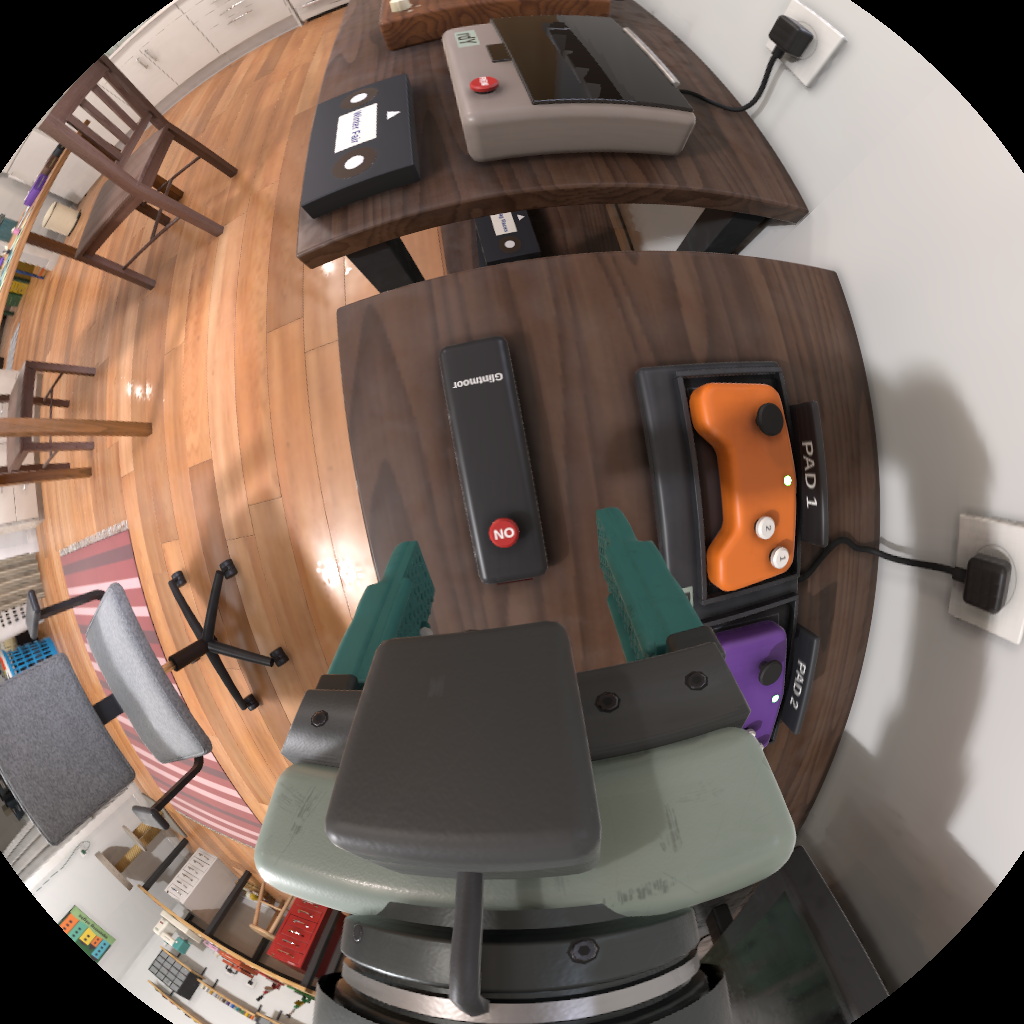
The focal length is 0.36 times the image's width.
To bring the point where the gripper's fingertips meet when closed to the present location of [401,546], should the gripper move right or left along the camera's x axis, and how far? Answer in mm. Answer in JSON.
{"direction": "left", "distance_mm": 45}

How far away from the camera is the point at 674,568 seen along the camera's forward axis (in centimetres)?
22.9

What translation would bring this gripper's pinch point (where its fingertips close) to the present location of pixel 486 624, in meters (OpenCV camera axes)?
(-0.018, 0.063, 0.100)

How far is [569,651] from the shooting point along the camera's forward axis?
0.049m

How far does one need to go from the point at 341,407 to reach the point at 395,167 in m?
0.753

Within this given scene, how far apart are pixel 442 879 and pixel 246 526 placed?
118.2cm

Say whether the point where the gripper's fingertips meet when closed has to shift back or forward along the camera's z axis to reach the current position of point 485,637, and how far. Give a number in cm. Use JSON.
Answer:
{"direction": "back", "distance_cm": 10.4}

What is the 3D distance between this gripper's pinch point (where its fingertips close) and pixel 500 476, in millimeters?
79

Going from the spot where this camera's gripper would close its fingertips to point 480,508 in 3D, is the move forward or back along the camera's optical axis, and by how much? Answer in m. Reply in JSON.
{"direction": "forward", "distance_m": 0.071}

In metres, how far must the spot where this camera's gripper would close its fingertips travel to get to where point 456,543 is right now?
0.101

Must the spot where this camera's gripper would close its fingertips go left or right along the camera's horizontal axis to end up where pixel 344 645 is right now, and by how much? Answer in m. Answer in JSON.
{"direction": "left", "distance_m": 0.050}

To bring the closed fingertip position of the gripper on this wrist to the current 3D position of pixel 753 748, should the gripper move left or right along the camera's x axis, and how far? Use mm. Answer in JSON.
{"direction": "right", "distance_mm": 41}

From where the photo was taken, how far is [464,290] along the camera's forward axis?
0.228 meters

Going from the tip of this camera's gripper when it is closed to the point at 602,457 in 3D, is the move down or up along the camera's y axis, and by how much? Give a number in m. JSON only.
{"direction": "up", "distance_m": 0.054}

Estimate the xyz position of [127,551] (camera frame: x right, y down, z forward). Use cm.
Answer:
(-165.3, 17.0, 96.5)

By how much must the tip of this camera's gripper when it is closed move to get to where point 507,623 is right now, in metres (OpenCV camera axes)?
(-0.003, 0.062, 0.099)

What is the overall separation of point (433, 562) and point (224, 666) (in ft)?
3.985

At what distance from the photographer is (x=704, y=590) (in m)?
0.222

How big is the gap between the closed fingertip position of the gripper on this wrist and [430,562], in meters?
0.113

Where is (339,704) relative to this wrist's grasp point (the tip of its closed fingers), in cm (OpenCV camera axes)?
(-3.8, 2.5, -8.9)
